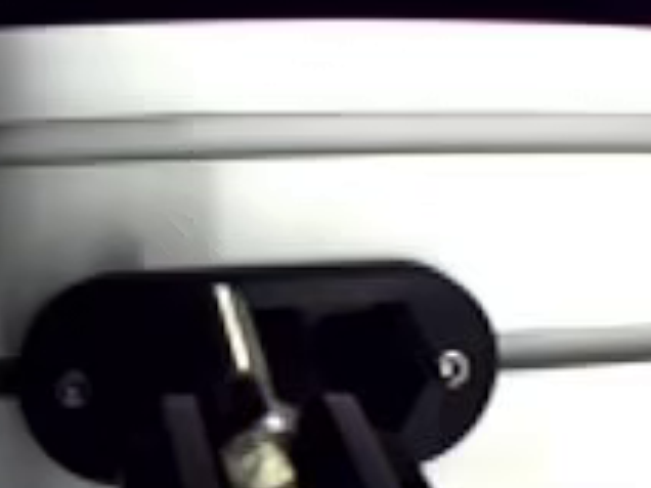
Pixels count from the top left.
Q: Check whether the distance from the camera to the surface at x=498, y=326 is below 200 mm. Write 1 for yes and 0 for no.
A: 0
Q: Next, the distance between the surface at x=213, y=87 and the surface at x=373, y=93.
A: 34 mm
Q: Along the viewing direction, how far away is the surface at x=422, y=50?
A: 251 mm
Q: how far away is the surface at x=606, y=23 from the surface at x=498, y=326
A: 73 mm
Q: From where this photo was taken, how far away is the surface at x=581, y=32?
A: 259 mm
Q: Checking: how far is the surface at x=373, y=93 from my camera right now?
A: 250 mm
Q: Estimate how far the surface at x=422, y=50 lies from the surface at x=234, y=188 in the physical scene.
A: 50 mm
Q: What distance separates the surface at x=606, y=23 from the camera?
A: 261 mm
